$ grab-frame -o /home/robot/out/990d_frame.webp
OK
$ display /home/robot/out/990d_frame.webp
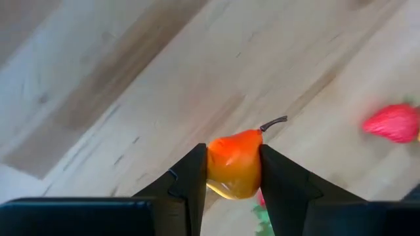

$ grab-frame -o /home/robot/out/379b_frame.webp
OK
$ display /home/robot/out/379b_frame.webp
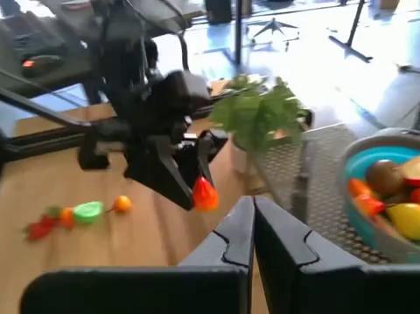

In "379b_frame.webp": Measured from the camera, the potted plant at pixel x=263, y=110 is 48.6 cm away.
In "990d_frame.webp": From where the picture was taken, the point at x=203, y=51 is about 11.3 cm away.
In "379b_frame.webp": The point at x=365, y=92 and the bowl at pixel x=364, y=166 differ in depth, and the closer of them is the bowl at pixel x=364, y=166.
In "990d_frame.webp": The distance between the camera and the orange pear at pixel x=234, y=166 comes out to 8.8 cm.
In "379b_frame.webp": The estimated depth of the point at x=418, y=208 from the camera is 33.2 cm.
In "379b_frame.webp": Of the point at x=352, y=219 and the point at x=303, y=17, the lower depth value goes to the point at x=352, y=219.
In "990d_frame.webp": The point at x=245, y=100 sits 13.2 cm from the camera.
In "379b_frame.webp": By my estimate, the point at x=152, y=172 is 29.0 cm from the camera.
